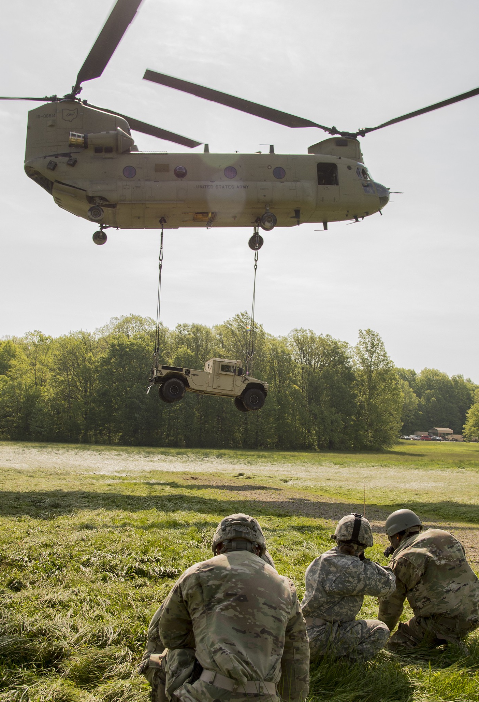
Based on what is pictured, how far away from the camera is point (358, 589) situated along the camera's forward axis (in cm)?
452

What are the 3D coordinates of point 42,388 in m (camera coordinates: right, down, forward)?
(-22.55, 4.46, 58.93)

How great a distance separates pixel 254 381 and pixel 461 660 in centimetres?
1569

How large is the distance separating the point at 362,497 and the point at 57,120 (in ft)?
57.8

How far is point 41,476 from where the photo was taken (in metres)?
22.4

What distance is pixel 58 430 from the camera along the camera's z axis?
53.6m

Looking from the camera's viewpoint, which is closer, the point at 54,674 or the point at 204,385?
the point at 54,674

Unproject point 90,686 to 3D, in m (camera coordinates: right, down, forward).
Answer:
(-1.14, 2.58, 3.74)

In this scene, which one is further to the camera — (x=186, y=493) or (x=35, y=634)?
(x=186, y=493)

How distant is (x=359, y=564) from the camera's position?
181 inches

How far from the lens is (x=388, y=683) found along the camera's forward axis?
3973 mm

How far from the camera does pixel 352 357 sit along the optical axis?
207ft

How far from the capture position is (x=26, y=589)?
6.01 metres

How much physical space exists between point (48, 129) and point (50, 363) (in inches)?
2072

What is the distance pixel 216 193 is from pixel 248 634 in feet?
51.7

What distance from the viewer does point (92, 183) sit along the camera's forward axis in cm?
1683

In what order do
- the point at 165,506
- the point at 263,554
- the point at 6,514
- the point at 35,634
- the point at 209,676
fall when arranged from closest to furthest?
the point at 209,676
the point at 263,554
the point at 35,634
the point at 6,514
the point at 165,506

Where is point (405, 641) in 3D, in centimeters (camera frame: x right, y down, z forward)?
(173, 302, 515)

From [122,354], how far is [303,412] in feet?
66.0

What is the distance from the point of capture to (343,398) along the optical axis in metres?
59.5

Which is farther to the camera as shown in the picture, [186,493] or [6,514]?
[186,493]

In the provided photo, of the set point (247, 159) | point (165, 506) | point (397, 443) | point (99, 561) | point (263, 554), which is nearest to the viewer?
point (263, 554)

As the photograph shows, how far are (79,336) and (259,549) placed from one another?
64.7 metres
